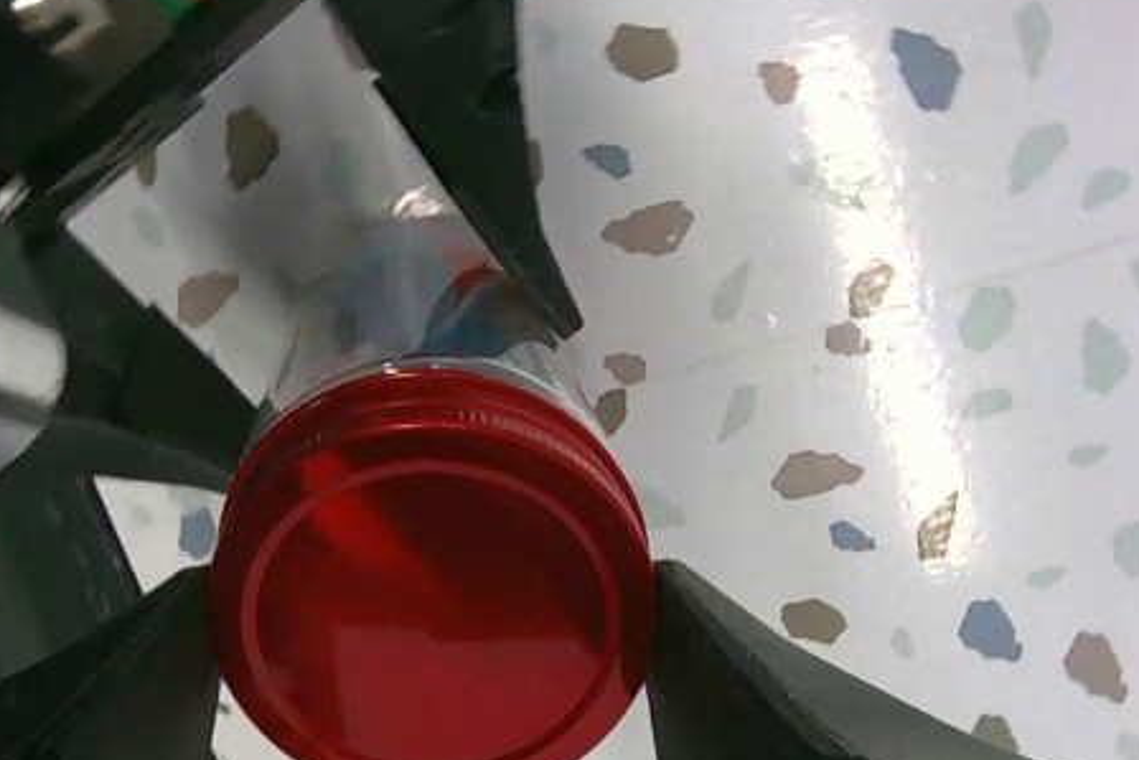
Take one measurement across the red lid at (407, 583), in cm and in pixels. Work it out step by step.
Actual size ≈ 5.8 cm
Opposite edges: (213, 573), (652, 597)
Size in pixels = sqrt((652 - 213)^2 + (597 - 573)^2) = 440 px
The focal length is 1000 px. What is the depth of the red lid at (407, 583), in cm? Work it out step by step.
Distance = focal length * actual size / size in pixels = 1000 * 5.8 / 440 = 13.2 cm
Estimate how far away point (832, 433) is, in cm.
24.0
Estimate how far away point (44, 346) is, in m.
0.069
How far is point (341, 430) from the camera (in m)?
0.127
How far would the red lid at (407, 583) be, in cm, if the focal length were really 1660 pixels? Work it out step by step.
Distance = focal length * actual size / size in pixels = 1660 * 5.8 / 440 = 21.9 cm
